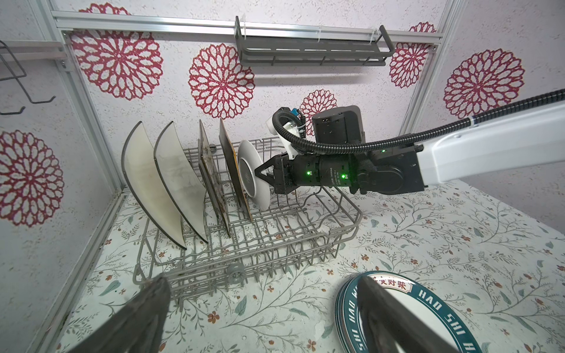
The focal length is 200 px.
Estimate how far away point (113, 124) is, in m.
0.60
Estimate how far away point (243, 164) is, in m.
0.47
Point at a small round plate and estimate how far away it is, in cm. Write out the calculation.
Location: (256, 186)
Opposite edges: (243, 140), (262, 210)
Size in pixels = √((262 − 243)² + (210 − 140)²) = 73 px
Actual size ≈ 16.3 cm
Depth = focal length × actual size / size in pixels = 200 × 16.3 / 73 = 44.7 cm
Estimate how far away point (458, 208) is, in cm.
57.7
